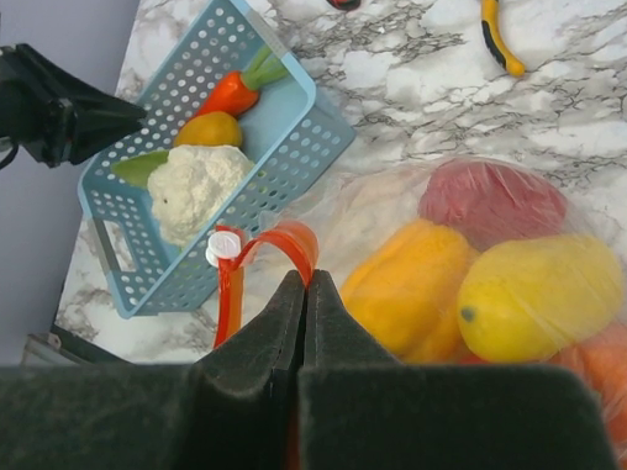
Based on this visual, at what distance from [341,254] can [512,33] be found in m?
0.24

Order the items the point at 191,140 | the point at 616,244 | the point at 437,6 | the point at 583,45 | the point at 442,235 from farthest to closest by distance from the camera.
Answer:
1. the point at 191,140
2. the point at 437,6
3. the point at 583,45
4. the point at 616,244
5. the point at 442,235

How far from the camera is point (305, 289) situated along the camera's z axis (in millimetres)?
130

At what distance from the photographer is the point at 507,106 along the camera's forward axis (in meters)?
0.38

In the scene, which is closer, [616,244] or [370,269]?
[370,269]

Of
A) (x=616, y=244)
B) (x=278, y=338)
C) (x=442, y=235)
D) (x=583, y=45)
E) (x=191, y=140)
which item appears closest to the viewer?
(x=278, y=338)

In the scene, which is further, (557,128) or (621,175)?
(557,128)

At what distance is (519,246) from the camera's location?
0.25 m

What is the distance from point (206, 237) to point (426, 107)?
22.8 centimetres

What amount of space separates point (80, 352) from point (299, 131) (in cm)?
47.2

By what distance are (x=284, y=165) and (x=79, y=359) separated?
0.44m

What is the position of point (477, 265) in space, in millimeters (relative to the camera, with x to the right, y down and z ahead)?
(83, 16, 244)

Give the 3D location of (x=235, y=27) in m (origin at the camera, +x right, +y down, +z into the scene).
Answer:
(-0.086, -0.228, 0.527)

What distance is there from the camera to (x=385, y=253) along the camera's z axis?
28.9cm

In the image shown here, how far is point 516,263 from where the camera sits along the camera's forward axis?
232mm

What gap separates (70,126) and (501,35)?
380mm

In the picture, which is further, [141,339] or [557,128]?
[141,339]

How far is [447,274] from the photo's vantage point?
26.5 centimetres

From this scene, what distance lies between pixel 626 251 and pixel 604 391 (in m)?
0.12

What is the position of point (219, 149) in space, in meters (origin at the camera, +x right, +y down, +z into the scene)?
(-0.091, -0.083, 0.471)

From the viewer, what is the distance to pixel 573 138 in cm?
34.2

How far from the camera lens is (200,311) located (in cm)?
54.1

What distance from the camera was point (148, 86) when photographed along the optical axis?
0.53 meters
